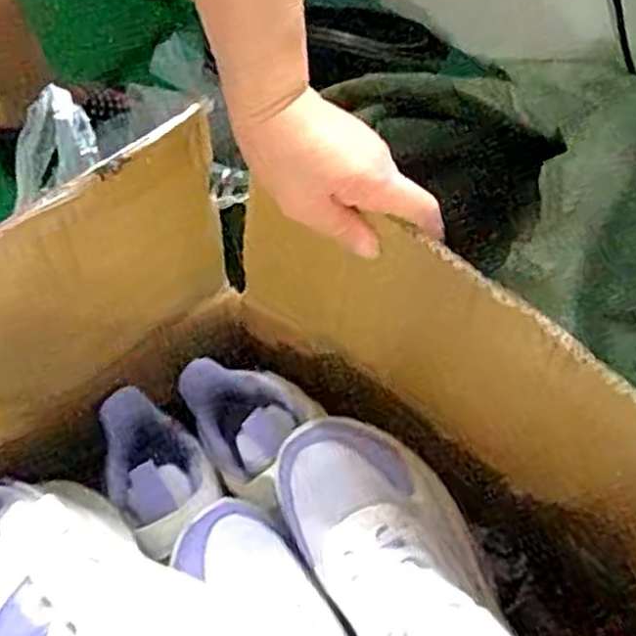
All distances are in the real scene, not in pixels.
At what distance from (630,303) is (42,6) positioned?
0.725 meters

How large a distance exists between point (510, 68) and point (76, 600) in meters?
0.692

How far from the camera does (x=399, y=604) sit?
17.10 inches

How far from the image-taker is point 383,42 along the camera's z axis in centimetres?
93.9

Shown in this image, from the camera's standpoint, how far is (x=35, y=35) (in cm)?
87.4

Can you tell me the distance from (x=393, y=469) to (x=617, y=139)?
425 millimetres

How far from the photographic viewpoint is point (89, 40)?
0.888m

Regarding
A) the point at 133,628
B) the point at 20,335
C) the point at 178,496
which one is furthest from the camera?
the point at 178,496

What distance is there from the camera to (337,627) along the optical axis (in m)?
0.452

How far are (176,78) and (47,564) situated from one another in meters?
0.636

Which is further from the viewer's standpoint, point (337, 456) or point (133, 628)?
point (337, 456)

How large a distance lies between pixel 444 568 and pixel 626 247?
391 millimetres

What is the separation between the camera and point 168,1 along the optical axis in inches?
34.97

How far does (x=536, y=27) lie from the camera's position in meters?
0.795

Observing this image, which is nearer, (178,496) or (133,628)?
(133,628)

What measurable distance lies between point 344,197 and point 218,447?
0.237 meters

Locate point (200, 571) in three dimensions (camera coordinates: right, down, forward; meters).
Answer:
(-0.066, 0.134, 0.464)

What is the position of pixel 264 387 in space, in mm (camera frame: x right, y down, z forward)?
(-38, 44, 562)

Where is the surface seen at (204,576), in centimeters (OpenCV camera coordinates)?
(-6.3, 13.6, 46.1)

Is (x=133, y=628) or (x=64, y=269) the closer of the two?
(x=133, y=628)

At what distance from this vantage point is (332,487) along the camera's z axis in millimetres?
470

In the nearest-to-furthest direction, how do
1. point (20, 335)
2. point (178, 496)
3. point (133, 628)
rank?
point (133, 628)
point (20, 335)
point (178, 496)

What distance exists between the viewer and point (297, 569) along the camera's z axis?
471mm
